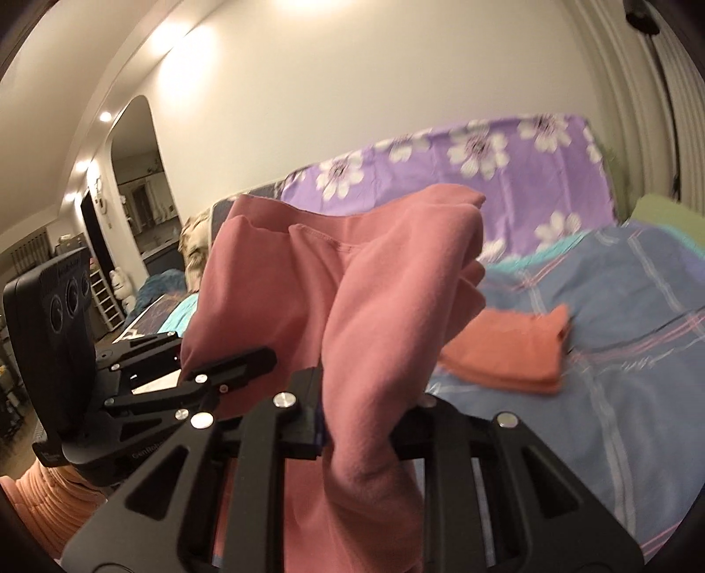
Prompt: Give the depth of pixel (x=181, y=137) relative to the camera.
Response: It's roughly 1.45 m from the lens.

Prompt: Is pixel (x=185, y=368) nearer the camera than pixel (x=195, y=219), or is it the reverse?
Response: Pixel (x=185, y=368) is the nearer one.

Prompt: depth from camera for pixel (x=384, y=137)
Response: Looks like 1.08 m.

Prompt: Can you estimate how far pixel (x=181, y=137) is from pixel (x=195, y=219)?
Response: My estimate is 0.66 m.

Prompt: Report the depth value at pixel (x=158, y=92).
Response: It's roughly 1.32 m from the lens.

